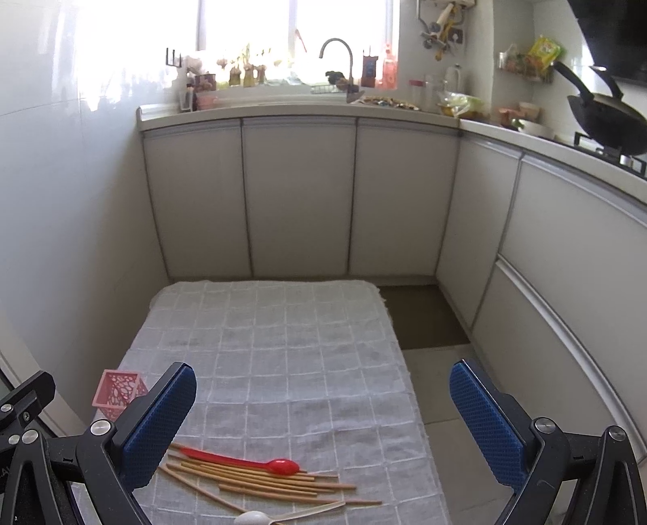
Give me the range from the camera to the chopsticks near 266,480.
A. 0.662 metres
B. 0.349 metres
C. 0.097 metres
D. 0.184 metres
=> B
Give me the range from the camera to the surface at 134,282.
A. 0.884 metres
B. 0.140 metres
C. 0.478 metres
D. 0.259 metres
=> A
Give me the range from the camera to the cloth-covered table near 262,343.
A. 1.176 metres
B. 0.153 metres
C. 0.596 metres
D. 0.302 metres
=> C
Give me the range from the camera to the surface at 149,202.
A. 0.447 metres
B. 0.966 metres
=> B
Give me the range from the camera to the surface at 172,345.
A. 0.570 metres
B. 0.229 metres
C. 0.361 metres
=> A
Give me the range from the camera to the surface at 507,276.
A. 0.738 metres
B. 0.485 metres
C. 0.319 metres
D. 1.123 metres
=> A
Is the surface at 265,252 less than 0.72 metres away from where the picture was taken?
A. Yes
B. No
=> B
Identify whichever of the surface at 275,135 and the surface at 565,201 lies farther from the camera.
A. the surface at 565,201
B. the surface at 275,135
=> B
